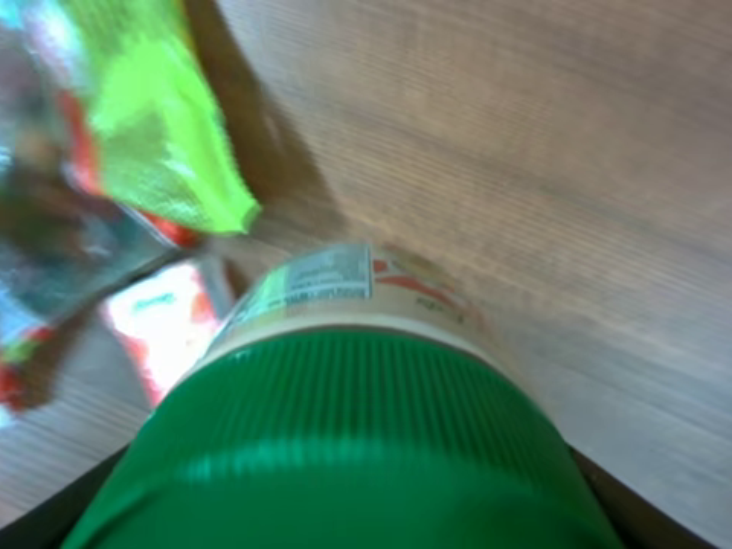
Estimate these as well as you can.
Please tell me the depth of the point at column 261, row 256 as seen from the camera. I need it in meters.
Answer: Roughly 0.238m.
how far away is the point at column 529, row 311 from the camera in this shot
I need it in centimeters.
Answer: Roughly 23.3cm.
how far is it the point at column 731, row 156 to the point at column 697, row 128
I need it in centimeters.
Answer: Roughly 1.9cm.
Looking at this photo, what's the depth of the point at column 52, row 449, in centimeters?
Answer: Roughly 26.6cm.
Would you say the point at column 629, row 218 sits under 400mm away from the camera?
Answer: Yes.
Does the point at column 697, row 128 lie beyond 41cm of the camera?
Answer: No.
